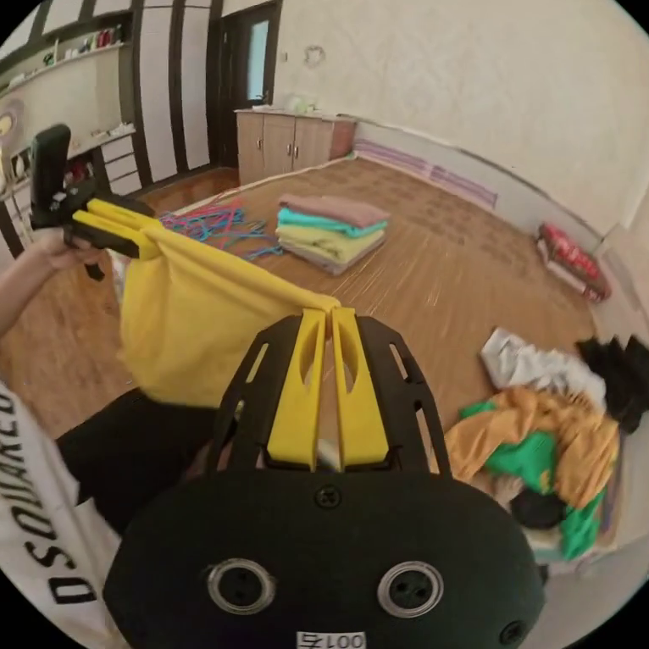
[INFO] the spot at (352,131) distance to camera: 1593 millimetres.
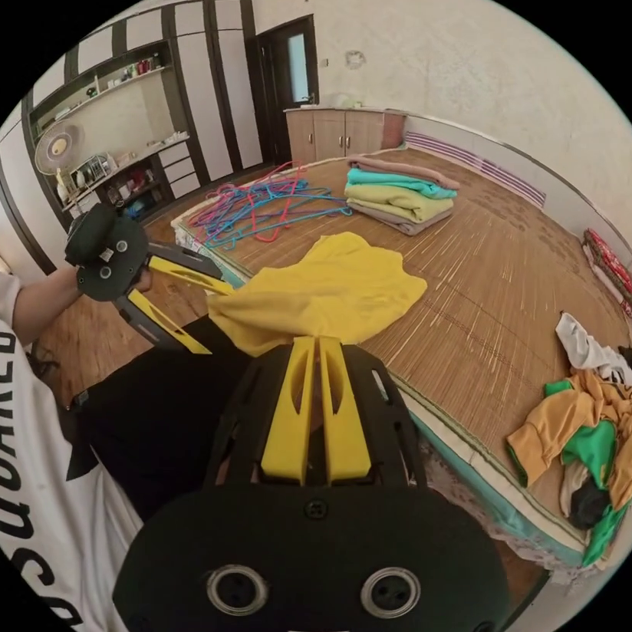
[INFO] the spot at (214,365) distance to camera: 249 millimetres.
